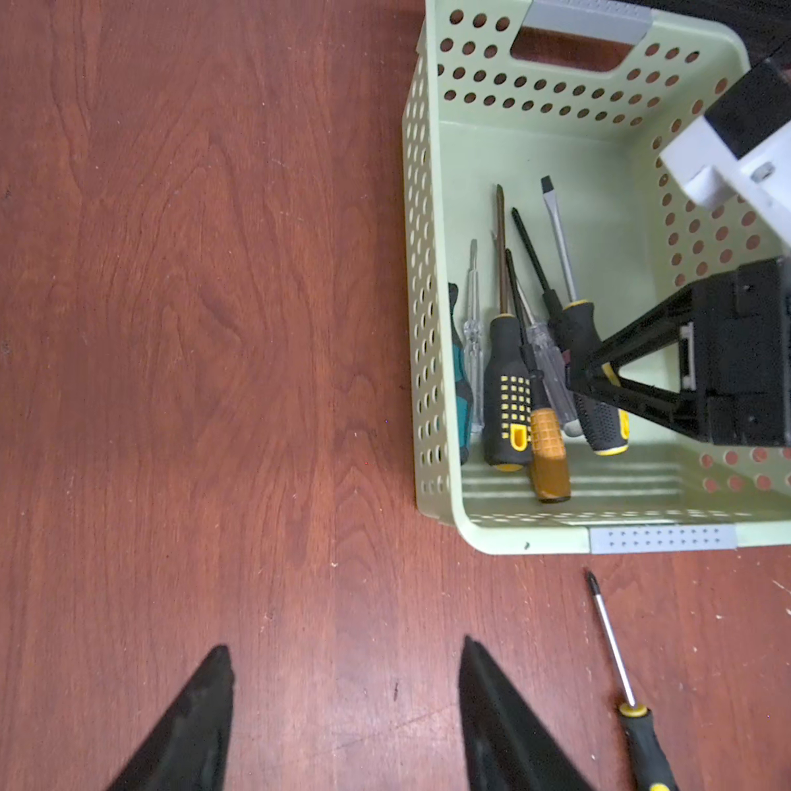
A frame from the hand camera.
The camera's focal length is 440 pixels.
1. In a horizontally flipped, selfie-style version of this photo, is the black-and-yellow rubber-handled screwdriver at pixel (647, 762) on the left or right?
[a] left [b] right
a
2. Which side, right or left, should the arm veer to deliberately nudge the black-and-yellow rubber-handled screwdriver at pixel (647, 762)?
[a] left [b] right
b
